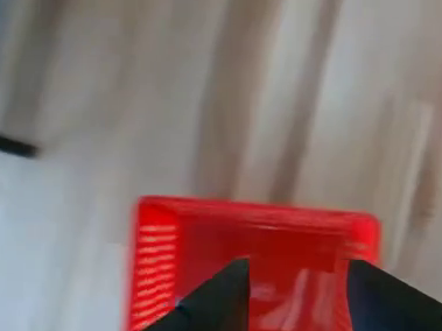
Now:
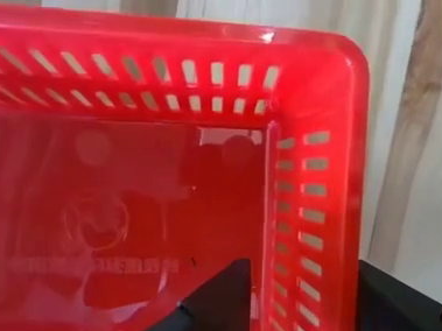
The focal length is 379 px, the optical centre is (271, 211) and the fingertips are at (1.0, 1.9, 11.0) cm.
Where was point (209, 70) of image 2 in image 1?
[309, 220]
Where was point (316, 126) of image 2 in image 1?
[362, 240]
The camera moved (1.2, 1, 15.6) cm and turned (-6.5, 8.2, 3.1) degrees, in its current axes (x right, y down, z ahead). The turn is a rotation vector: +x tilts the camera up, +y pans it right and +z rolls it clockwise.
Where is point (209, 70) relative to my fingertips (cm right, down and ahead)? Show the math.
In image 1: (309, 220)
Lens distortion: small
With the camera's turn undone = (309, 220) rotated by (6.5, -8.2, -3.1) degrees = (254, 176)
Parallax in y = 176 - 70 = 106 px
Pixels from centre = 176 - 211 = -35 px
Depth = (focal length × move down - pixels from centre × move ahead) / parallax = (379 × 1 - (-35) × 15.6) / 106 = (379 - (-546)) / 106 = 925 / 106 = 8.7 cm
Right of the camera = (x - centre x) × depth / focal length = (209 - 271) × 8.7 / 379 = -1.4 cm
Down from the camera = (y - centre y) × depth / focal length = (70 - 211) × 8.7 / 379 = -3.2 cm
Offset = (right, down, depth) - fingertips = (-1.4, -3.2, 8.7) - (1.0, 1.9, 11.0) = (-2.4, -5.1, -2.3) cm
Between the fingers? no
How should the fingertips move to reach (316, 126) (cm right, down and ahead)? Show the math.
In image 1: (362, 240)
Lens distortion: small
With the camera's turn undone = (362, 240) rotated by (6.5, -8.2, -3.1) degrees = (306, 193)
Parallax in y = 193 - 126 = 67 px
Pixels from centre = 193 - 211 = -18 px
Depth = (focal length × move down - pixels from centre × move ahead) / parallax = (379 × 1 - (-18) × 15.6) / 67 = (379 - (-280.8)) / 67 = 659.8 / 67 = 9.8 cm
Right of the camera = (x - centre x) × depth / focal length = (316 - 271) × 9.8 / 379 = 1.2 cm
Down from the camera = (y - centre y) × depth / focal length = (126 - 211) × 9.8 / 379 = -2.2 cm
Offset = (right, down, depth) - fingertips = (1.2, -2.2, 9.8) - (1.0, 1.9, 11.0) = (0.2, -4.1, -1.2) cm
Between the fingers? no
